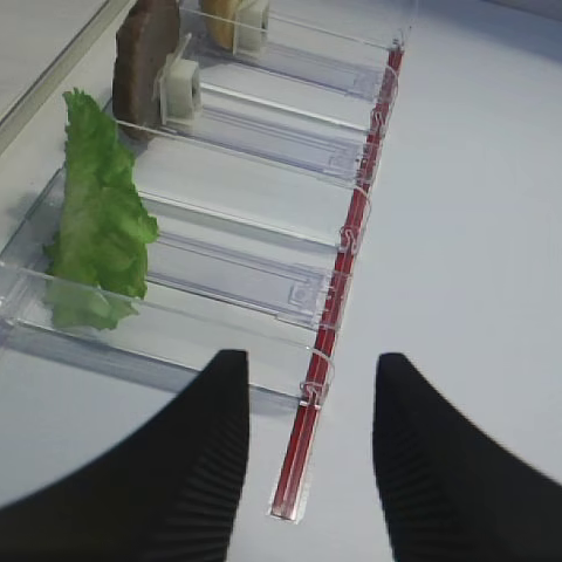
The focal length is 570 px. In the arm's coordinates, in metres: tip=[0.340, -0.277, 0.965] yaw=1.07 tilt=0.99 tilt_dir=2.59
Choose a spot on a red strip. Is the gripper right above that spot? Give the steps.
Red strip: pixel (345, 259)
Going straight down, the gripper lands at: (284, 530)
Gap right in the picture: about 0.032 m
Gap up in the picture: about 0.156 m
Picture right, in the arm's axes = (cos(yaw), sin(yaw)) = (cos(1.07), sin(1.07)) = (0.480, 0.877)
Picture up, in the arm's axes = (-sin(yaw), cos(yaw)) = (-0.877, 0.480)
Move = gap right * picture right + gap up * picture up = 0.032 * (0.480, 0.877) + 0.156 * (-0.877, 0.480) = (-0.121, 0.103) m
New position = tip + move = (0.340, -0.277) + (-0.121, 0.103) = (0.219, -0.174) m
Length of the move = sqrt((-0.121)^2 + 0.103^2) = 0.159 m
Lined up (within 0.02 m)? 0.159 >= 0.02, so no
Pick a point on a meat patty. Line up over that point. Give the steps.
Meat patty: pixel (143, 64)
Going straight down, the gripper lands at: (284, 530)
Gap right in the picture: about -0.092 m
Gap up in the picture: about 0.231 m
Picture right, in the arm's axes = (cos(yaw), sin(yaw)) = (cos(1.07), sin(1.07)) = (0.480, 0.877)
Picture up, in the arm's axes = (-sin(yaw), cos(yaw)) = (-0.877, 0.480)
Move = gap right * picture right + gap up * picture up = -0.092 * (0.480, 0.877) + 0.231 * (-0.877, 0.480) = (-0.247, 0.030) m
New position = tip + move = (0.340, -0.277) + (-0.247, 0.030) = (0.093, -0.247) m
Length of the move = sqrt((-0.247)^2 + 0.030^2) = 0.249 m
Lined up already (within 0.02 m)? 0.249 >= 0.02, so no
